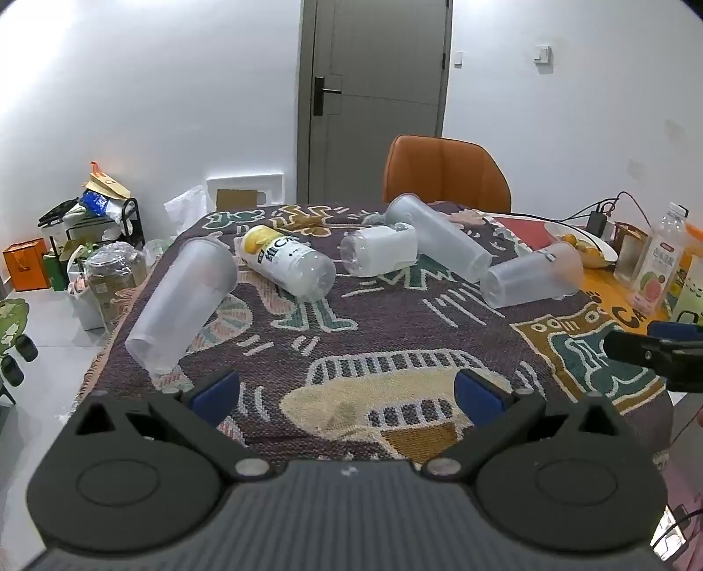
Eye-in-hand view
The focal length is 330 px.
Checking: how far is point (x=314, y=117) from my camera right now?
[A] 1.59 m [B] 2.71 m
[A] 1.59 m
camera to point (x=360, y=158) distance pls
[A] 1.77 m [B] 3.51 m [C] 2.49 m
[A] 1.77 m
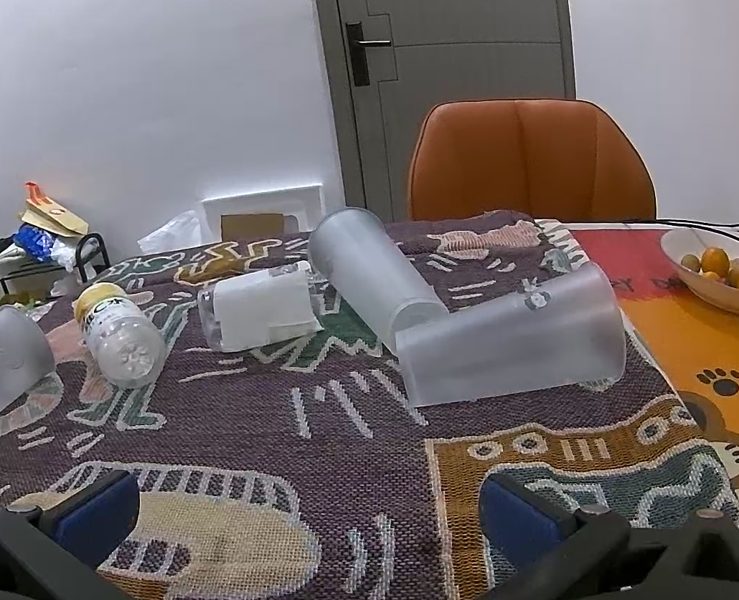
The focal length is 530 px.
Checking: how far is point (x=588, y=39) from my camera right now?
[A] 1.50 m [B] 3.15 m
[A] 1.50 m
camera to point (x=412, y=332) distance pls
[A] 1.12 m [B] 0.76 m [C] 0.36 m [D] 0.52 m
[C] 0.36 m
